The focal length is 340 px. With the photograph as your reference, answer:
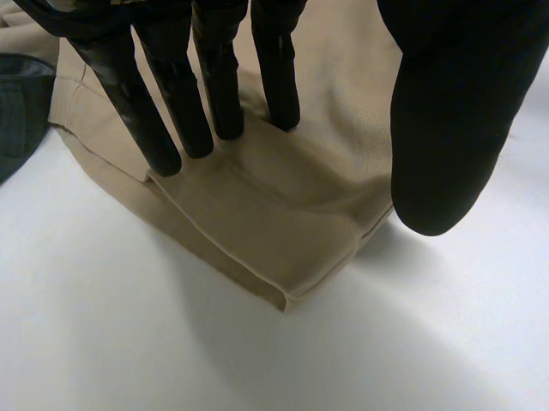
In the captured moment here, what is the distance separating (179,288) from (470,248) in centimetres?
14.4

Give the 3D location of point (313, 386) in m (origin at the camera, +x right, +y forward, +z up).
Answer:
(0.016, 0.140, -0.075)

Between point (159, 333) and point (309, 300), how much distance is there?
7.3 cm

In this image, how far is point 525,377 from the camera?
0.447 ft

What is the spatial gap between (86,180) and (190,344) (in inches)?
4.98

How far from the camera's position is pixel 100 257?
181mm

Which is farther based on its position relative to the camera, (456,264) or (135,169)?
(135,169)

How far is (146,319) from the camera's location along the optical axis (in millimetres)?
162

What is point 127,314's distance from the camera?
164 mm

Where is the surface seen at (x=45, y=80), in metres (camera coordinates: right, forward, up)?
(-0.166, 0.240, 0.093)

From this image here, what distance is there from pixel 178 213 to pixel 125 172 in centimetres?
4.8

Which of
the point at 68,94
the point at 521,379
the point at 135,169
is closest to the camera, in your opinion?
the point at 521,379

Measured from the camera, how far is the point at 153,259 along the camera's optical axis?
17.8 cm

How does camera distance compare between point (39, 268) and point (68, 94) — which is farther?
point (68, 94)

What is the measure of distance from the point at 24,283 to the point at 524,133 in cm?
28.7

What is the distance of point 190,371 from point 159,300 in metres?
0.038

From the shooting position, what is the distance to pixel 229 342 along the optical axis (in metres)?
0.153

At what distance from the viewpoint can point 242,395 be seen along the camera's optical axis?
5.60 inches

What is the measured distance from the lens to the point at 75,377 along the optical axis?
0.499 ft

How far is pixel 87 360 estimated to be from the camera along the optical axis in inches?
6.12

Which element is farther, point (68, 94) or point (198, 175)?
point (68, 94)

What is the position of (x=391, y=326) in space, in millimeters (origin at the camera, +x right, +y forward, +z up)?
(51, 148, -52)

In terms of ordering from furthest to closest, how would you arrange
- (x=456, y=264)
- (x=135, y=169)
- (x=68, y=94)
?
(x=68, y=94) > (x=135, y=169) > (x=456, y=264)
